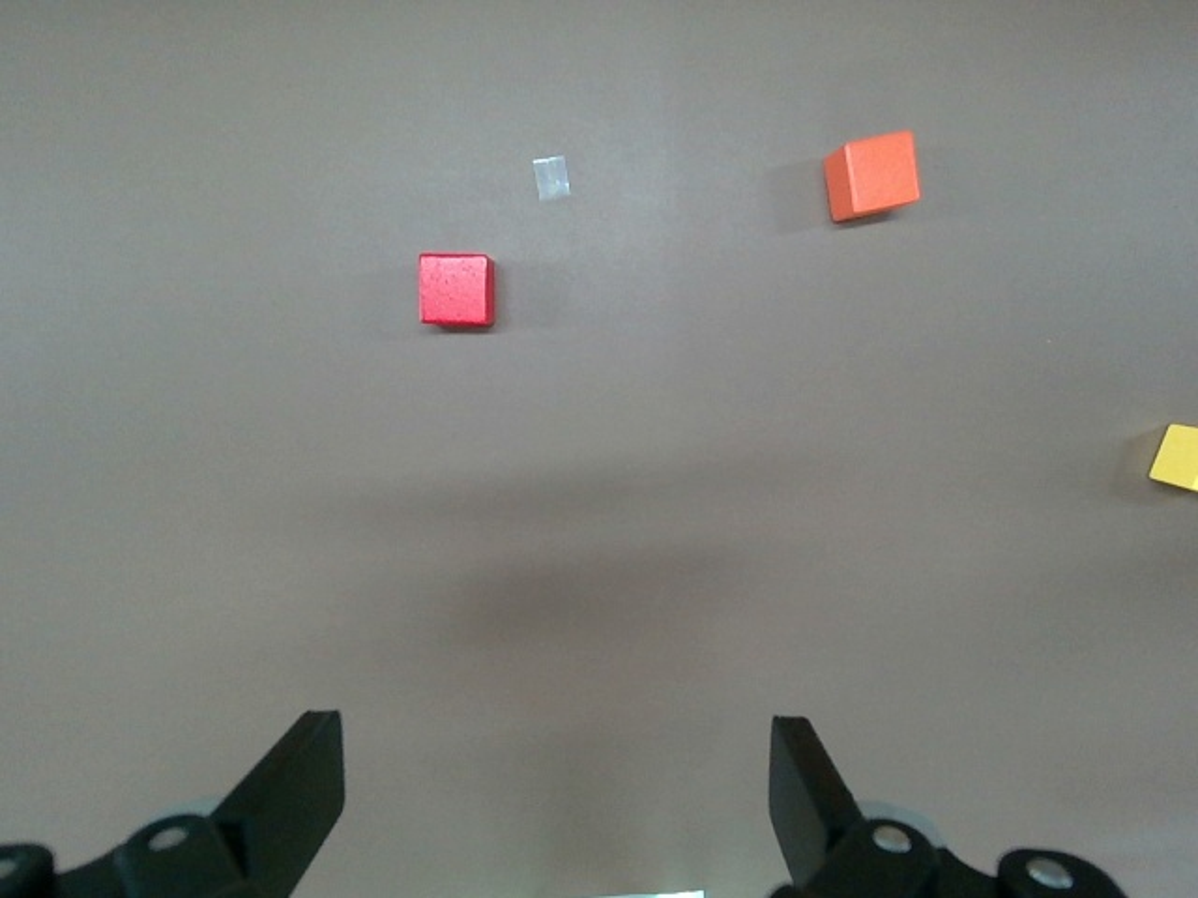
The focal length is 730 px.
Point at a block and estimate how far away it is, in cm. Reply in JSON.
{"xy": [871, 176], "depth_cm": 52.3}
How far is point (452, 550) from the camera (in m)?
0.60
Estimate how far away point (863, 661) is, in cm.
64.1
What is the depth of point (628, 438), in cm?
59.4
